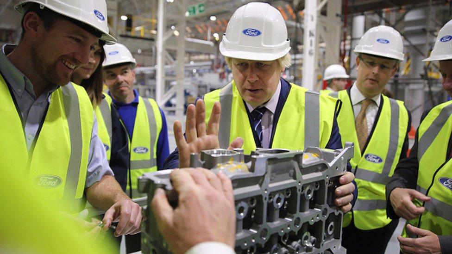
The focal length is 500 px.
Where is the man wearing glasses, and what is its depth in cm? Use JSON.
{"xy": [373, 138], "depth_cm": 205.7}
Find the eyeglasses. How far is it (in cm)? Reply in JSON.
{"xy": [375, 64], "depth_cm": 219.4}
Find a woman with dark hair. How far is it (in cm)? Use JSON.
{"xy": [106, 115], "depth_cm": 215.1}
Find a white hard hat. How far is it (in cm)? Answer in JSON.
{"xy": [255, 34], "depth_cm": 160.8}
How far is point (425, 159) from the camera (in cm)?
171.9
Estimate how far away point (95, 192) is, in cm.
164.4
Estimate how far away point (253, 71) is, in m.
1.635
